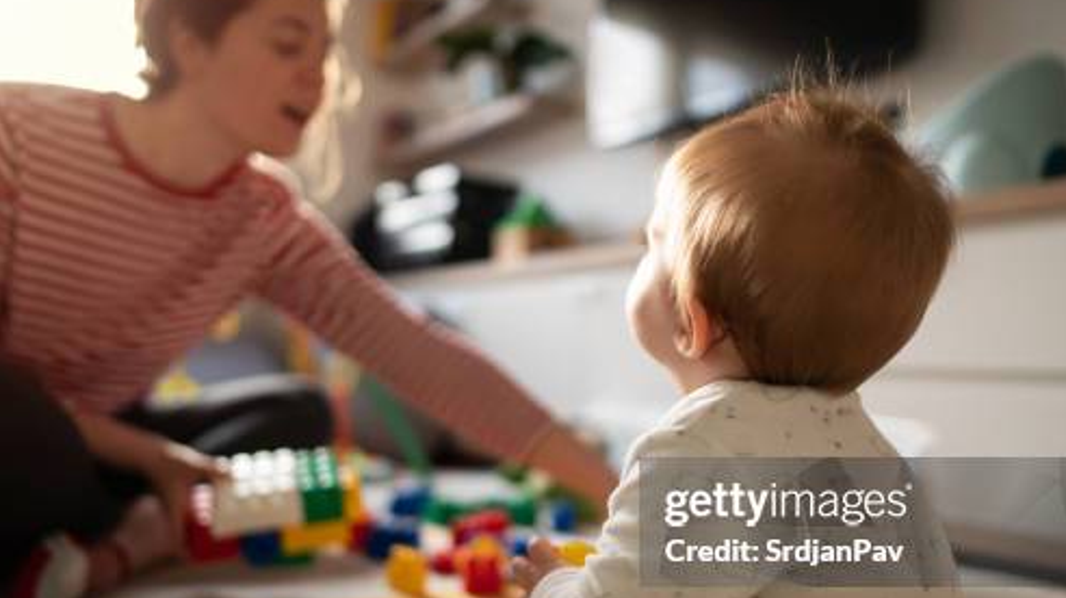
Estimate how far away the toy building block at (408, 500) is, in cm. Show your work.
Edges: (390, 500), (432, 500)
Real size ≈ 5.7 cm
Apparent size = 432 − 390 = 42 px
Focal length ≈ 990 px
Distance from the camera = focal length × real size / apparent size = 990 × 5.7 / 42 = 134.4 cm
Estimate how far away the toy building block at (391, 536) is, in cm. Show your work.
Edges: (362, 542), (419, 542)
Real size ≈ 6.6 cm
Apparent size = 419 − 362 = 57 px
Distance from the camera = focal length × real size / apparent size = 990 × 6.6 / 57 = 114.6 cm
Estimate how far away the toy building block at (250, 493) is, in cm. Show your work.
Edges: (209, 493), (300, 493)
Real size ≈ 9.2 cm
Apparent size = 300 − 209 = 91 px
Distance from the camera = focal length × real size / apparent size = 990 × 9.2 / 91 = 100.1 cm
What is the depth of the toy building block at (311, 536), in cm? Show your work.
Edges: (280, 542), (350, 534)
Real size ≈ 7.4 cm
Apparent size = √((350 − 280)² + (542 − 534)²) = 70 px
Distance from the camera = focal length × real size / apparent size = 990 × 7.4 / 70 = 104.7 cm
